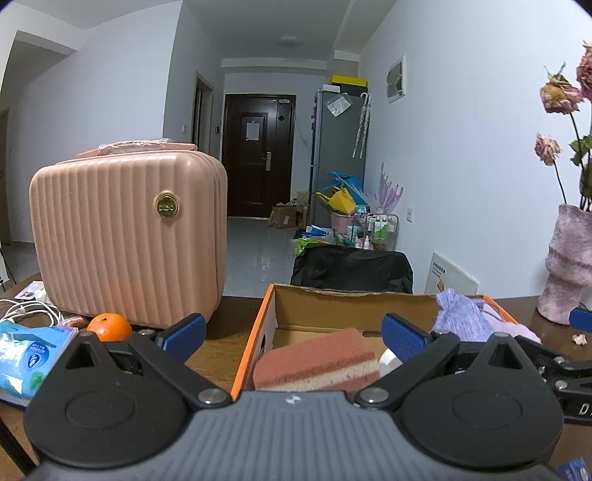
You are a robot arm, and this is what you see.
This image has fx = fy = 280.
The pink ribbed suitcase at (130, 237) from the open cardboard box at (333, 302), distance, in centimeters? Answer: Straight line: 27.1 centimeters.
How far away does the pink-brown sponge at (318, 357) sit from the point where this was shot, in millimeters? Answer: 203 millimeters, roughly.
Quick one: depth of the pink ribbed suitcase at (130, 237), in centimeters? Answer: Depth: 28.5 centimeters.
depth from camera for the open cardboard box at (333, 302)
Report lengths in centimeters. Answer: The camera is 36.3 centimeters from the open cardboard box at (333, 302).
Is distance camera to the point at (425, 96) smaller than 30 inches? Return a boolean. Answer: False
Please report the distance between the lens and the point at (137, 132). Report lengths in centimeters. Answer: The point at (137, 132) sits about 212.3 centimeters away.
